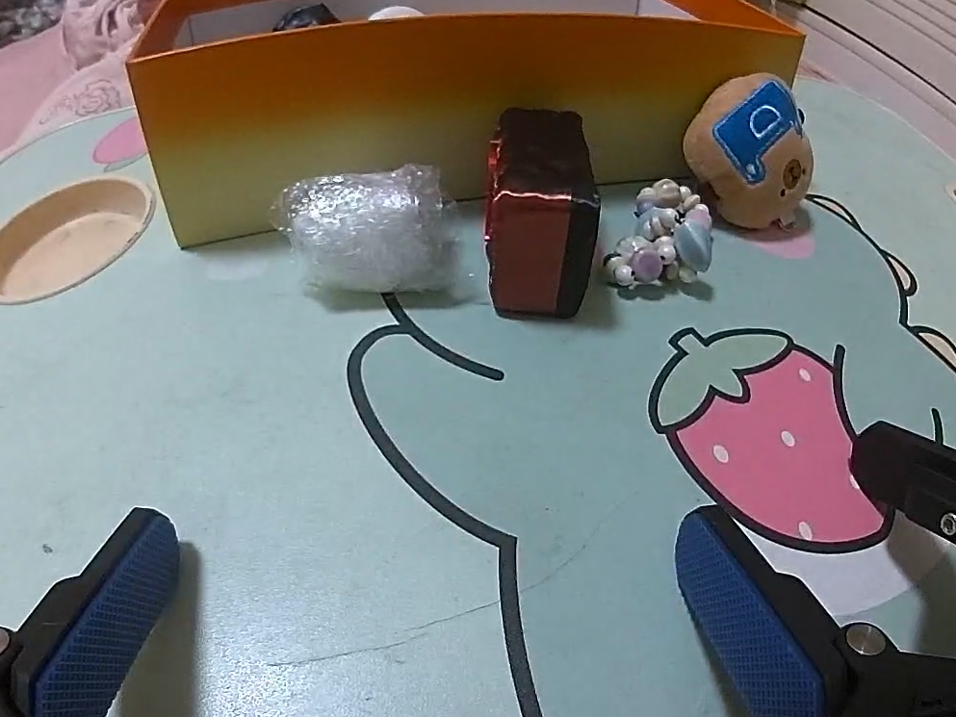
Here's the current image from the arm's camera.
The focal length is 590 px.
- distance camera to the bear plush at (747, 151): 16.6 centimeters
- the orange box at (245, 108) camera range: 15.0 centimeters
- spatial distance the orange box at (245, 108) to the dark red block at (544, 199): 8.6 centimeters
